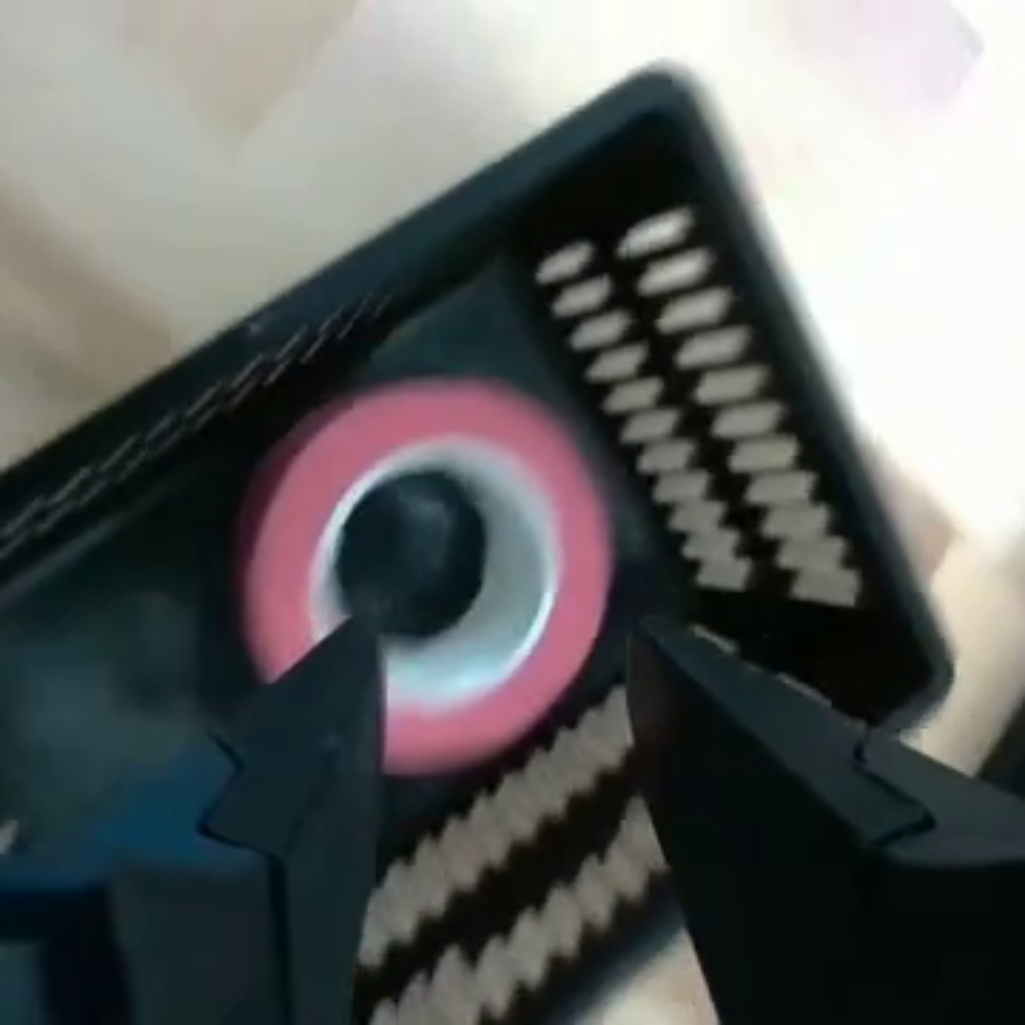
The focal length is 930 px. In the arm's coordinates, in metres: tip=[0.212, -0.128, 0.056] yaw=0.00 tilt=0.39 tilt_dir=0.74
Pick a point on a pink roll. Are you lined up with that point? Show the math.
Pink roll: pixel (431, 570)
Spot straight below the gripper: (403, 581)
Offset right in the image: about 0.005 m
Offset up in the image: about 0.002 m
Image right, in the arm's axes = (cos(yaw), sin(yaw)) = (cos(0.00), sin(0.00)) = (1.000, 0.000)
Image up, in the arm's axes = (-sin(yaw), cos(yaw)) = (0.000, 1.000)
Move = offset right * image right + offset up * image up = 0.005 * (1.000, 0.000) + 0.002 * (0.000, 1.000) = (0.005, 0.002) m
Target = tip + move = (0.212, -0.128) + (0.005, 0.002) = (0.217, -0.126) m
Distance to move = sqrt(0.005^2 + 0.002^2) = 0.005 m
Lined up (within 0.02 m)? 0.005 < 0.02, so yes
